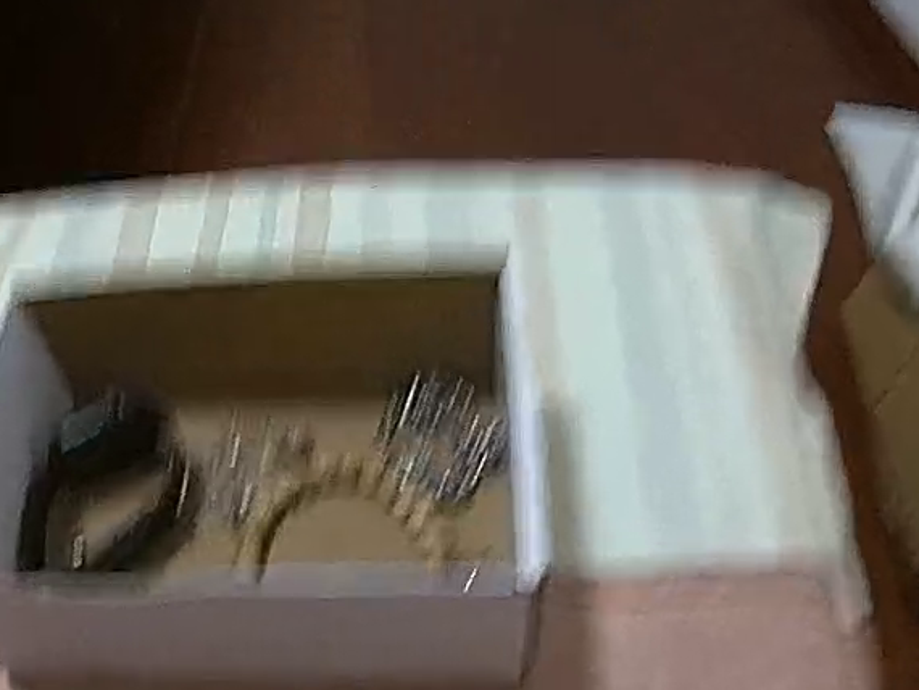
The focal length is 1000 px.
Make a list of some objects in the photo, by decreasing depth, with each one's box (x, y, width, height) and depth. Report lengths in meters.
silver jewelry: [202, 421, 114, 113]; 0.364 m
silver jewelry: [377, 371, 129, 142]; 0.362 m
black wristband: [18, 390, 175, 186]; 0.347 m

